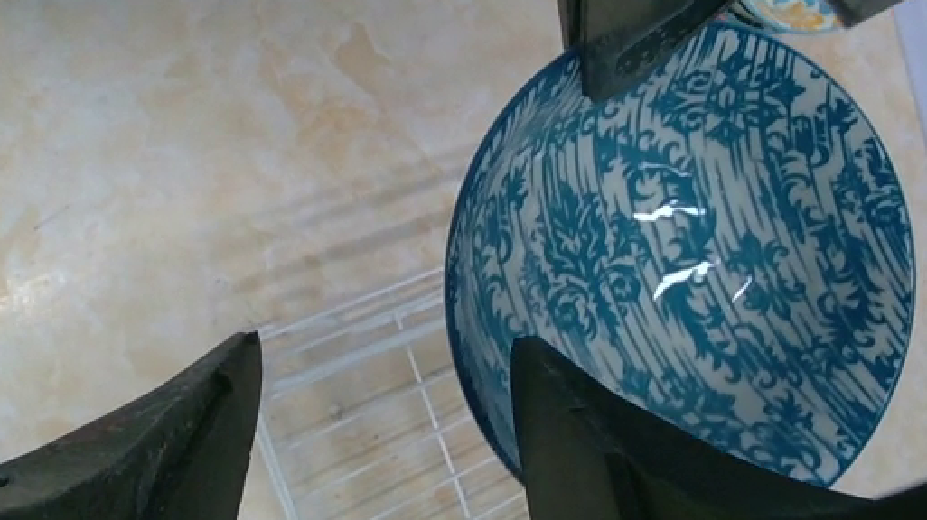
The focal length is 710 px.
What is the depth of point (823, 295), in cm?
18.4
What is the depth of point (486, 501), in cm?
42.9
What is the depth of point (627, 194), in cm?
19.6
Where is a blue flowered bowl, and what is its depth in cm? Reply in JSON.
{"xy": [698, 232], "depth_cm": 19.8}
